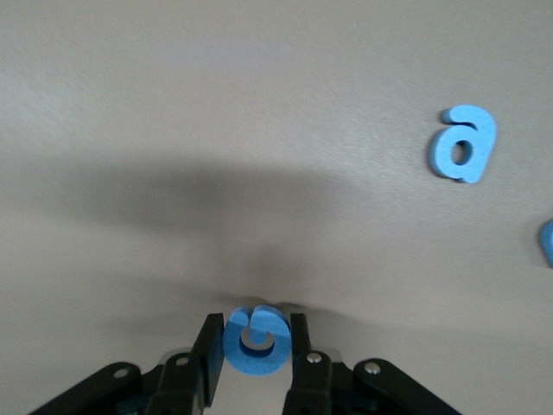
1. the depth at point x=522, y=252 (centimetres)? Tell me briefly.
It's roughly 15.9 cm from the lens.
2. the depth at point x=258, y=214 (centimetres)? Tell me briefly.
It's roughly 16.1 cm from the lens.
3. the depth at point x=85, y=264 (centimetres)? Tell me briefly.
It's roughly 16.6 cm from the lens.
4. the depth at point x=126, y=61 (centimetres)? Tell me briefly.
It's roughly 15.6 cm from the lens.
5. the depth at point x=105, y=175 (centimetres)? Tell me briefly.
It's roughly 16.1 cm from the lens.
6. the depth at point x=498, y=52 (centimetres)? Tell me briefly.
It's roughly 15.1 cm from the lens.
